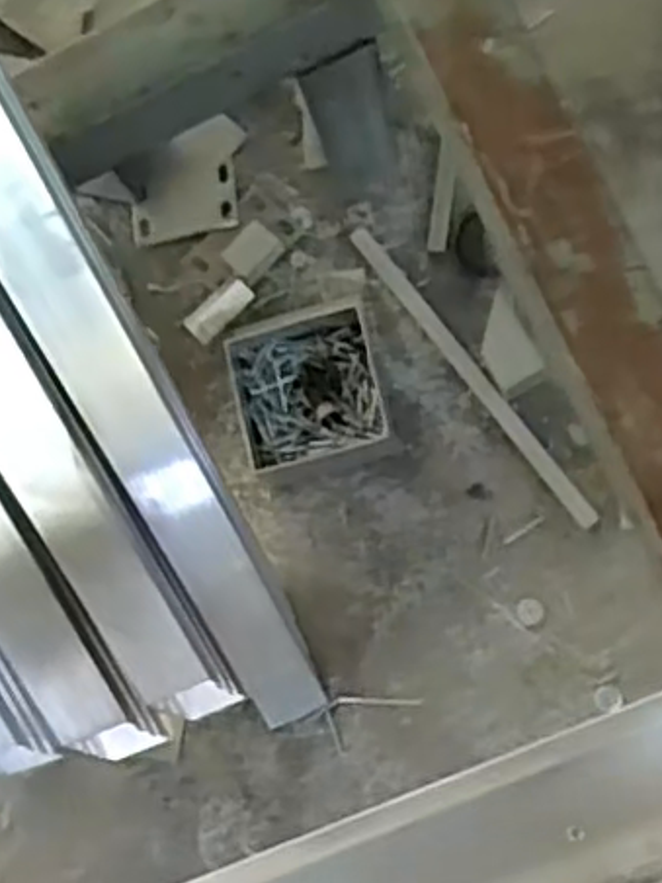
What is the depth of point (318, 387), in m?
1.219
